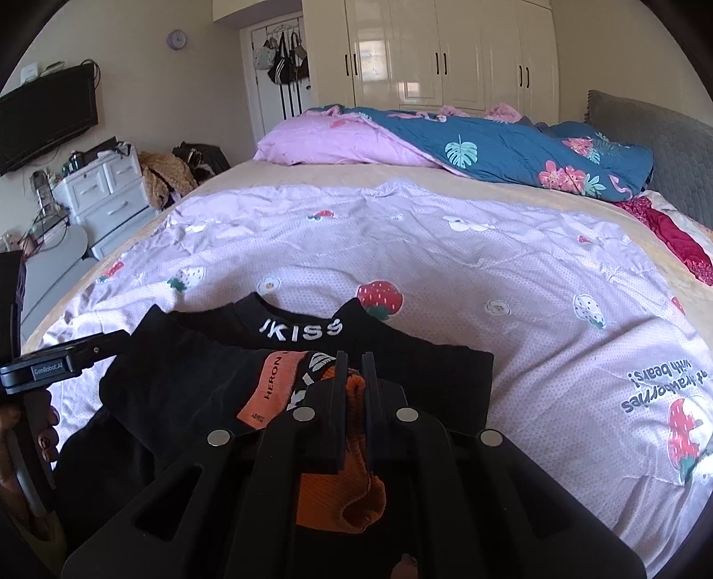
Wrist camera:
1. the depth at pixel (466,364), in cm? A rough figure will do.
Approximately 22 cm
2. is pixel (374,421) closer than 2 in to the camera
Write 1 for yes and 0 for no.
0
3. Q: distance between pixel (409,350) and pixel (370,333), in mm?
Approximately 43 mm
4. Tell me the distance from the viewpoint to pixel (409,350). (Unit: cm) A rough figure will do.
Approximately 25 cm
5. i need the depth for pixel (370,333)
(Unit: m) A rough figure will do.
Approximately 0.27 m
